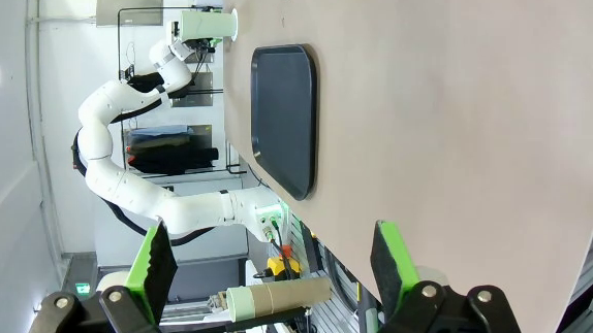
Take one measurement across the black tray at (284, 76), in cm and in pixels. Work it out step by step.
Physical size: about 26.1 cm
Edges: (284, 46), (284, 187)
Size in pixels = 187 - 46 = 141 px
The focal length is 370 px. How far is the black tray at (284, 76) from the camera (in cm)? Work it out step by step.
Distance = focal length * physical size / size in pixels = 370 * 26.1 / 141 = 68.5 cm
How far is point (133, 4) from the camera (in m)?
4.08
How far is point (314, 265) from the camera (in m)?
0.94
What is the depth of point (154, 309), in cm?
11.1
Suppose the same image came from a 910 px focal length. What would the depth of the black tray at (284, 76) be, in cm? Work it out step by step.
Distance = focal length * physical size / size in pixels = 910 * 26.1 / 141 = 168.4 cm
